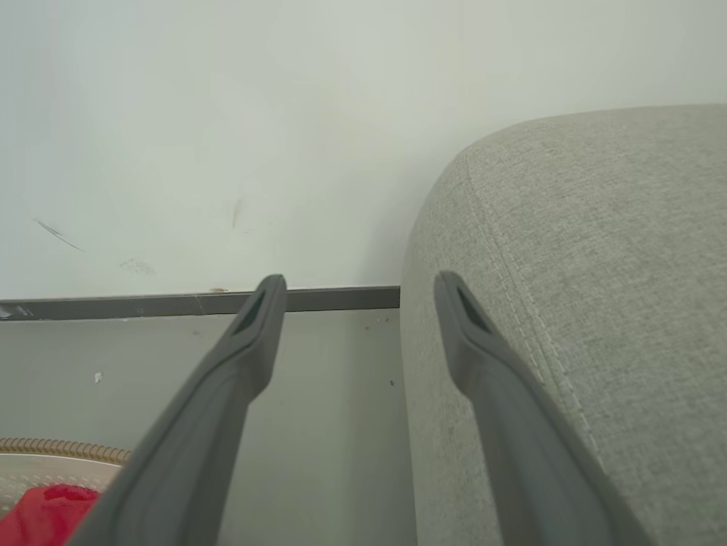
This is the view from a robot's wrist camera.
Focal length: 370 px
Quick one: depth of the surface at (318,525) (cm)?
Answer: 38.4
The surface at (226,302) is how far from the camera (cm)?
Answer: 57.0
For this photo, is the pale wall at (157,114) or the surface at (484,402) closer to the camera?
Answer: surface at (484,402)
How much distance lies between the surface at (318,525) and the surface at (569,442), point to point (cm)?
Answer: 40.4
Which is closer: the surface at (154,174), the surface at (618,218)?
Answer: surface at (618,218)
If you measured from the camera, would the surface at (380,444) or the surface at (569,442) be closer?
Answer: surface at (569,442)
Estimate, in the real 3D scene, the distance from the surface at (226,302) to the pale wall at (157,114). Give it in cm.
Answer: 29.0
